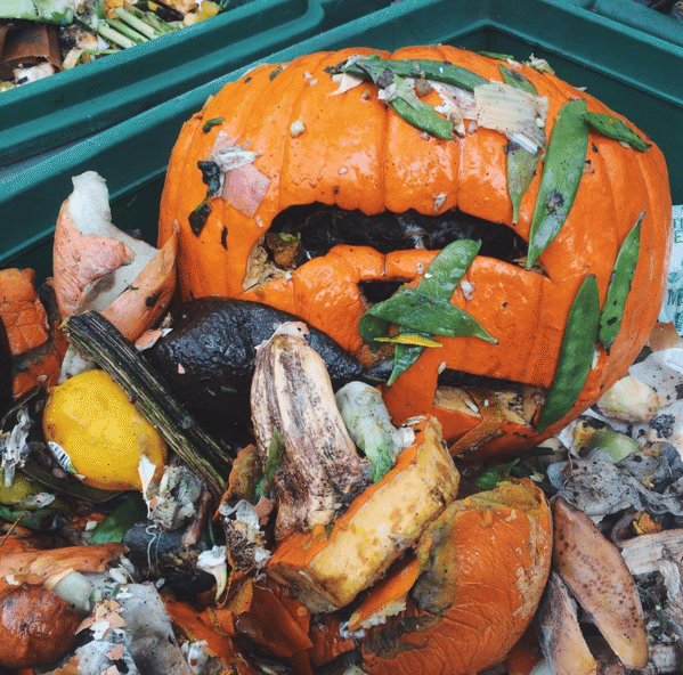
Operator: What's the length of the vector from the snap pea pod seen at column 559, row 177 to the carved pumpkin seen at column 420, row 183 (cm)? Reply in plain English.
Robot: About 6.9 cm, straight-line.
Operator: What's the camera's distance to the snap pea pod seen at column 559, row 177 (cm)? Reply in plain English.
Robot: It's 53.0 cm away.
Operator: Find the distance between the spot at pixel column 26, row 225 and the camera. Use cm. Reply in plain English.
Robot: Around 62.1 cm.
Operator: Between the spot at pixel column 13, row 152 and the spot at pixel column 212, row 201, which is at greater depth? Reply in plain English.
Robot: Probably the spot at pixel column 13, row 152.
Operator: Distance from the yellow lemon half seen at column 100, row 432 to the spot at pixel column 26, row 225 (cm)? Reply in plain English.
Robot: About 15.0 cm, straight-line.
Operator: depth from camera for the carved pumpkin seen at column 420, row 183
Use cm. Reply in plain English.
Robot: Depth: 52.8 cm.
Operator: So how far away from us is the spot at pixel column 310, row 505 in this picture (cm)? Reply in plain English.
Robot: 50.1 cm or so.
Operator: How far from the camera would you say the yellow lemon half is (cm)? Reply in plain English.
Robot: 54.3 cm.
